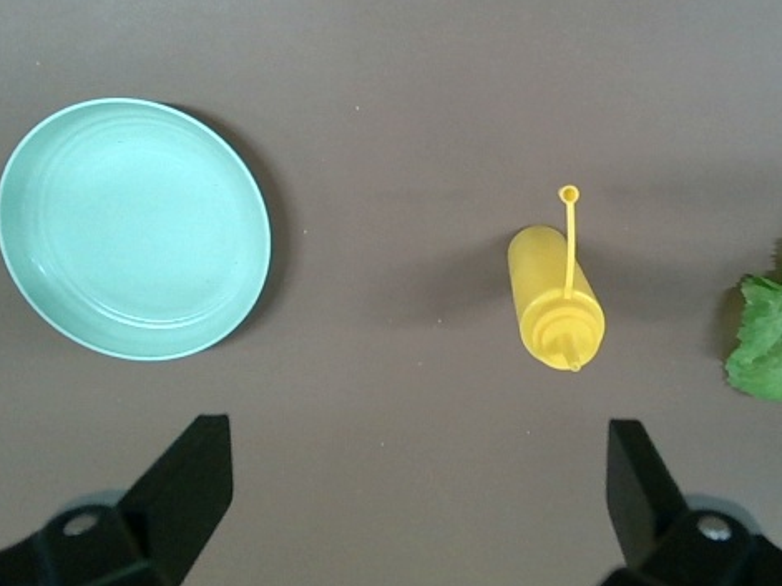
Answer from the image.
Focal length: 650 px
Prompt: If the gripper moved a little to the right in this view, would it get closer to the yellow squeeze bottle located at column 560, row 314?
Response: Yes.

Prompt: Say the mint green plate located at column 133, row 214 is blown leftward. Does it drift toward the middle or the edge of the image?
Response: The edge.

